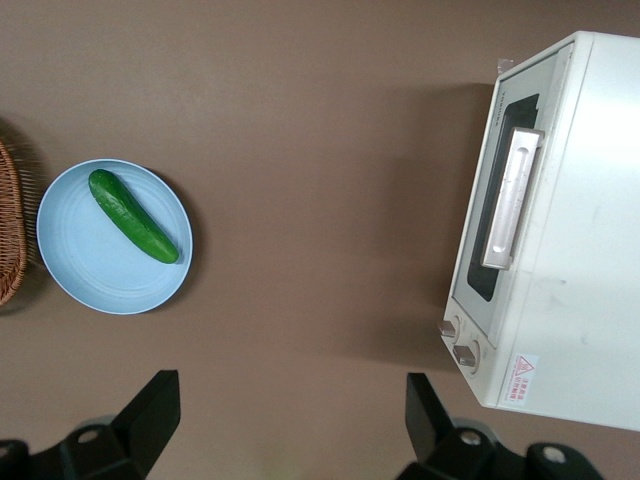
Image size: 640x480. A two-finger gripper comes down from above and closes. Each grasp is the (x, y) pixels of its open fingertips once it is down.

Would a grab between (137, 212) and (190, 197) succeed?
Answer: No

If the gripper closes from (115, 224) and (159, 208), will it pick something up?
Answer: Yes

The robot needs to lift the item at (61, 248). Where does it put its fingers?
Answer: [[122, 237], [173, 219]]

